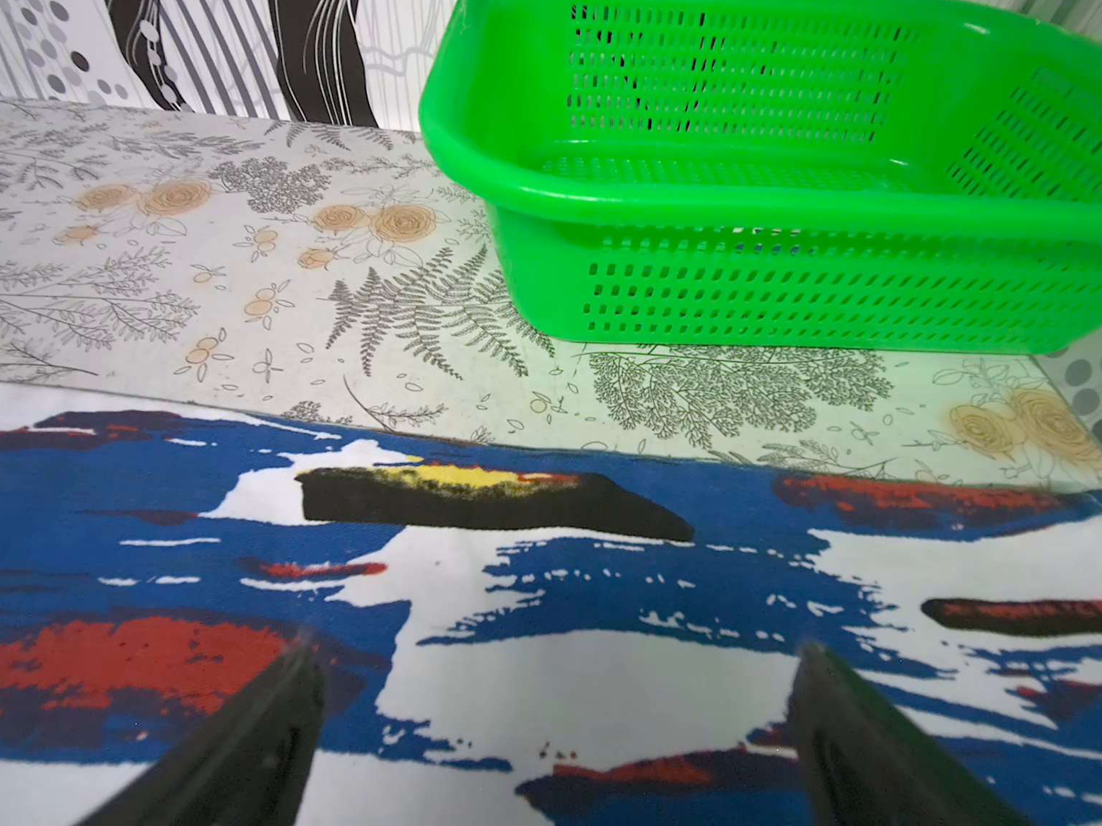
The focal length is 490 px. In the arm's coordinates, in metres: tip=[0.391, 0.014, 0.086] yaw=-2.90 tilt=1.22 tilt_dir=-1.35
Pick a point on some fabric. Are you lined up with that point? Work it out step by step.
Fabric: pixel (556, 647)
Spot straight below the gripper: (543, 743)
Error right in the image ≈ 0.004 m
Error up in the image ≈ 0.025 m
Image right, in the arm's axes = (cos(yaw), sin(yaw)) = (cos(-2.90), sin(-2.90)) = (-0.971, -0.239)
Image up, in the arm's axes = (-sin(yaw), cos(yaw)) = (0.239, -0.971)
Move = error right · image right + error up · image up = 0.004 · (-0.971, -0.239) + 0.025 · (0.239, -0.971) = (0.002, -0.025) m
New position = tip + move = (0.391, 0.014) + (0.002, -0.025) = (0.393, -0.011) m
Length of the move = √(0.002² + (-0.025)²) = 0.025 m
Lined up (within 0.02 m)? 0.025 ≥ 0.02, so no
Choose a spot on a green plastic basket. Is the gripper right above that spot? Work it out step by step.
Green plastic basket: pixel (753, 163)
Spot straight below the gripper: (543, 743)
Error right in the image ≈ 0.148 m
Error up in the image ≈ 0.345 m
Image right, in the arm's axes = (cos(yaw), sin(yaw)) = (cos(-2.90), sin(-2.90)) = (-0.971, -0.239)
Image up, in the arm's axes = (-sin(yaw), cos(yaw)) = (0.239, -0.971)
Move = error right · image right + error up · image up = 0.148 · (-0.971, -0.239) + 0.345 · (0.239, -0.971) = (-0.061, -0.370) m
New position = tip + move = (0.391, 0.014) + (-0.061, -0.370) = (0.330, -0.356) m
Length of the move = √((-0.061)² + (-0.370)²) = 0.375 m
Lined up (within 0.02 m)? 0.375 ≥ 0.02, so no
